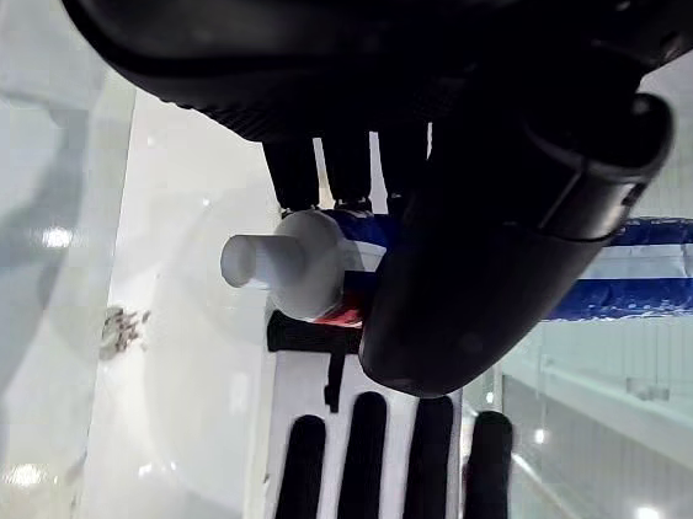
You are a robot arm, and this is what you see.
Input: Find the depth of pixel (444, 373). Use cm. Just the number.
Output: 7.0
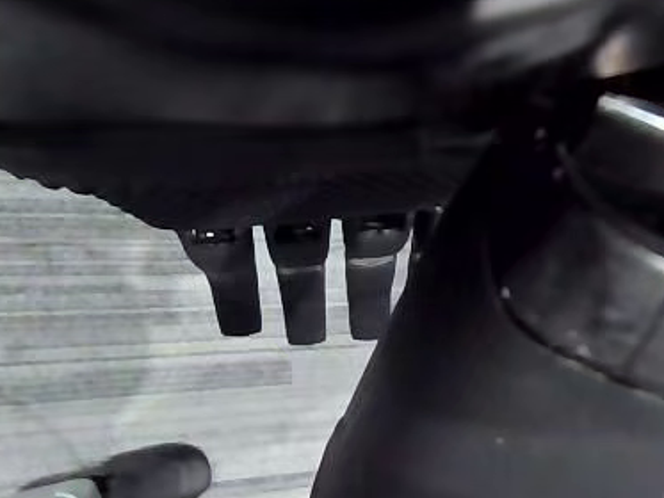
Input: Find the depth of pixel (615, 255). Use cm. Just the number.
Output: 4.0
